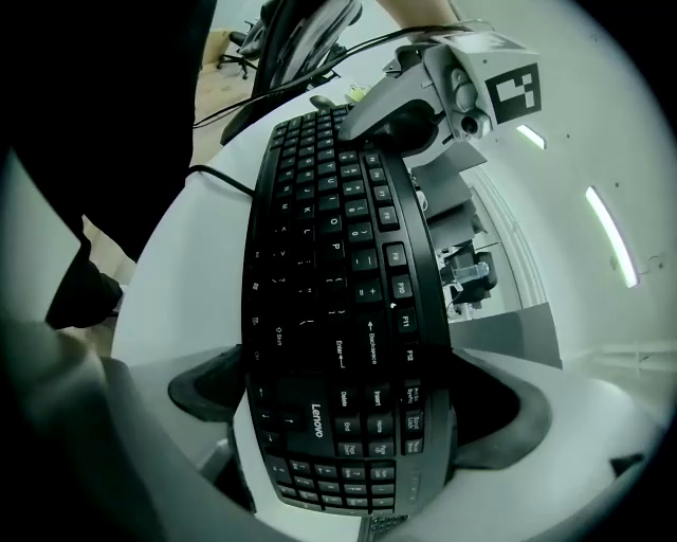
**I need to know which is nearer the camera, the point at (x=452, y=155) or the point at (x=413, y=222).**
The point at (x=413, y=222).

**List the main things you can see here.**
Keyboard, gripper, cables, desk, ceiling lights, office chair

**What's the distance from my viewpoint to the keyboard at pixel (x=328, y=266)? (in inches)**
About 4.4 inches.

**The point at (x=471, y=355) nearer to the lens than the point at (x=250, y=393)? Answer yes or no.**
Yes.

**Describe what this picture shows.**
A fisheye view of an office desk shows a black keyboard between the camera's gripper fingers, with another gripper device bearing a square black-and-white marker near its far end.

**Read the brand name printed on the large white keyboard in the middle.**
The keyboard is black, not white; it says Lenovo.

